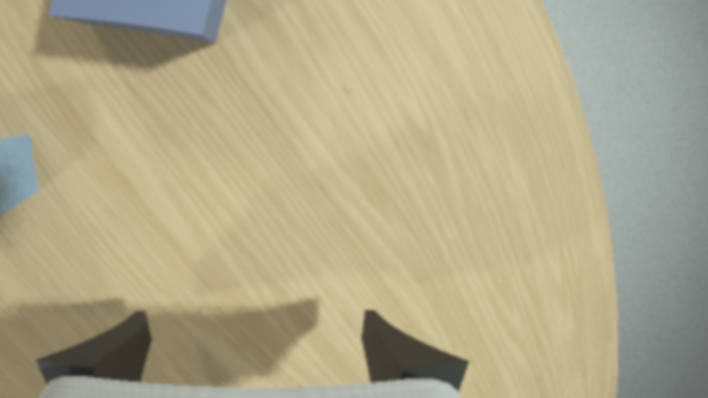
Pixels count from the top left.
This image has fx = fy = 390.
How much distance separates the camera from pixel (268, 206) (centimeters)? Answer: ~14.9cm
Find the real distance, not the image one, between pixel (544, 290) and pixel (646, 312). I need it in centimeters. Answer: ~182.9cm
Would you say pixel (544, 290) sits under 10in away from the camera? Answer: Yes
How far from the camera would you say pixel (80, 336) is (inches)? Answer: ~5.8in
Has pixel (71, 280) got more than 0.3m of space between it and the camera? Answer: No
